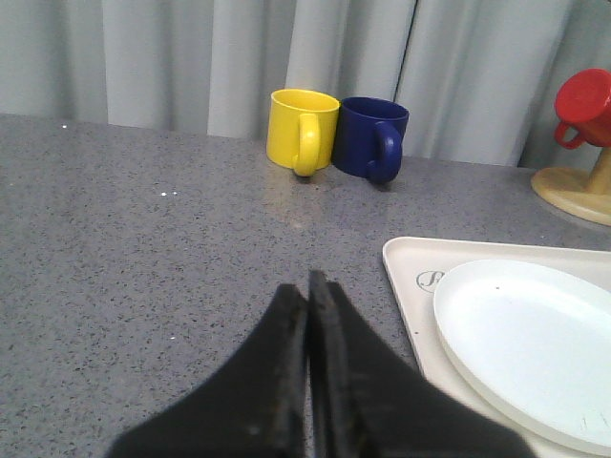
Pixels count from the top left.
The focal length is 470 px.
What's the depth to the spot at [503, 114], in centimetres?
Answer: 66.2
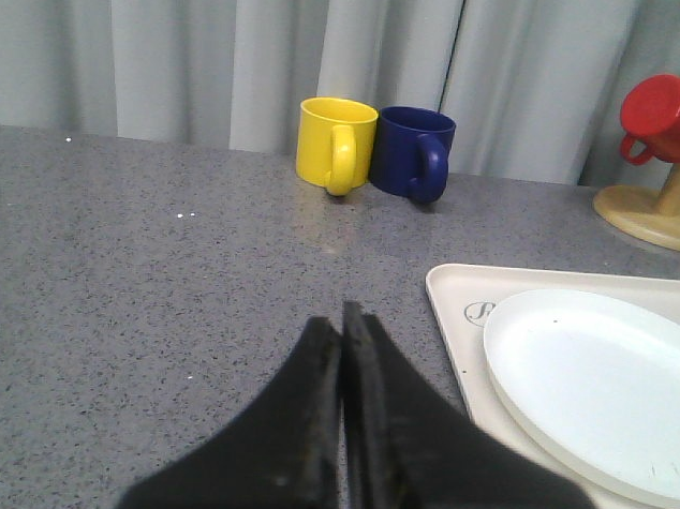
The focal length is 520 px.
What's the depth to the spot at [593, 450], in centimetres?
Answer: 32.1
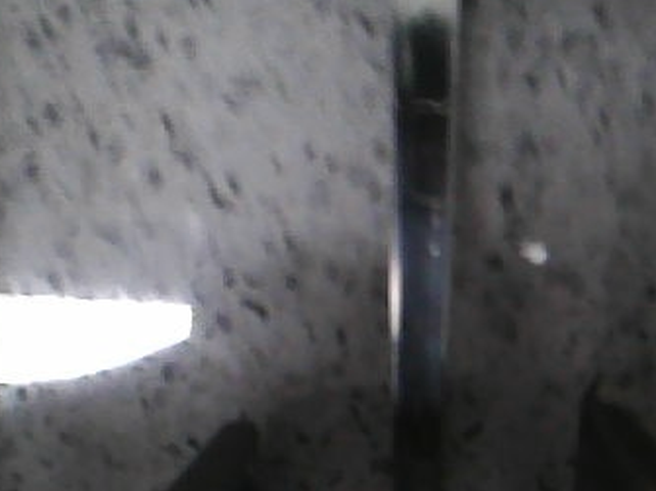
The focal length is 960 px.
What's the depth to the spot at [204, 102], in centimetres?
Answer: 11.8
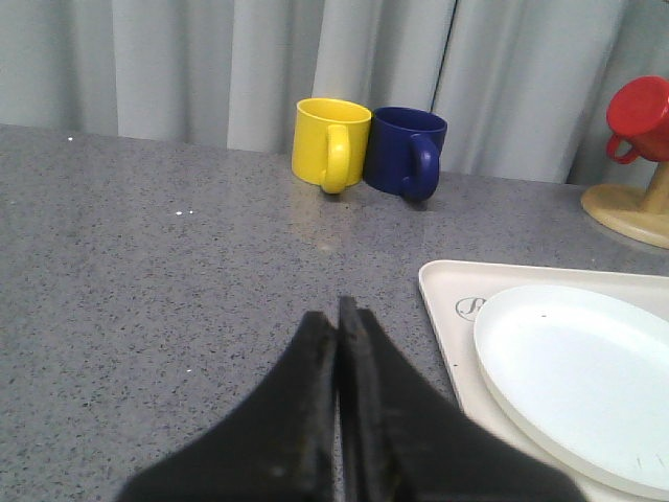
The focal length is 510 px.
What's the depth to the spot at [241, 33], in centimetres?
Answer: 59.2
